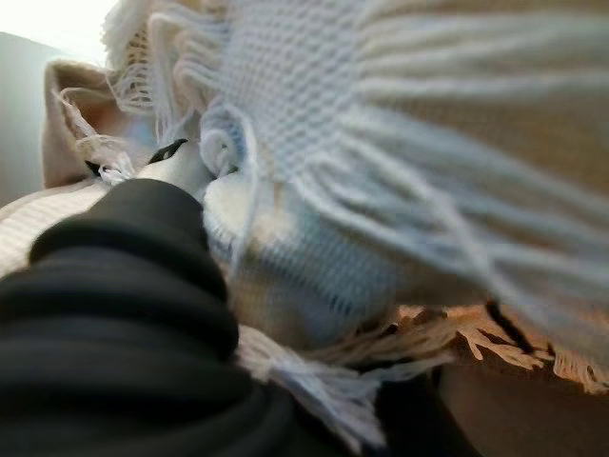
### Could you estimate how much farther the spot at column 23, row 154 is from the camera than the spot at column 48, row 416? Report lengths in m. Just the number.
0.634

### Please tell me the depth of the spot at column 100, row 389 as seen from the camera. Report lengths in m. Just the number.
0.039

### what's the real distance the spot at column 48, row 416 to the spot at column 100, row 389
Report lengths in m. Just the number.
0.006

